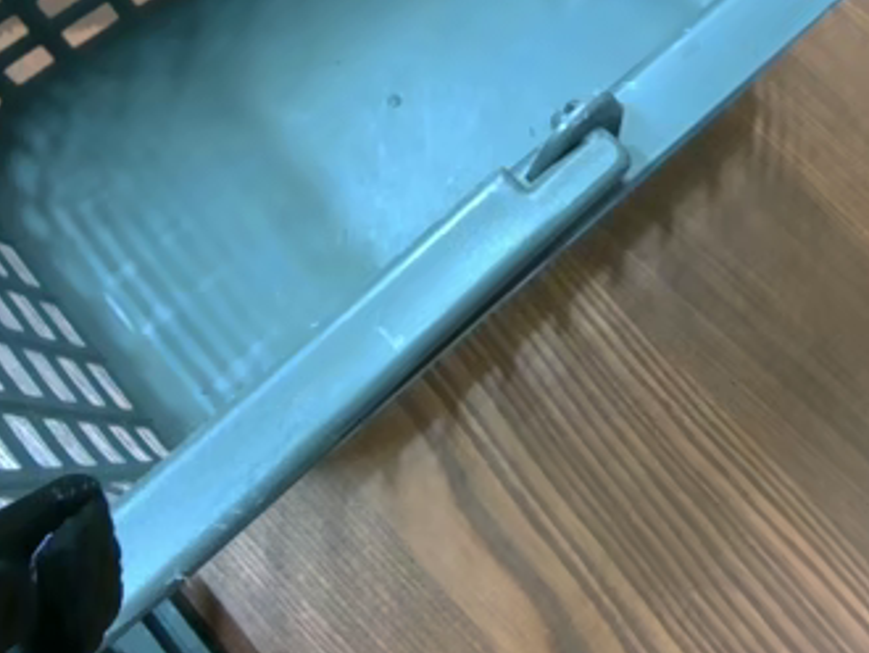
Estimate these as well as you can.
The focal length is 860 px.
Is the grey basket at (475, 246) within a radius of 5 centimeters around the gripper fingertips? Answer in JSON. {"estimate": false}
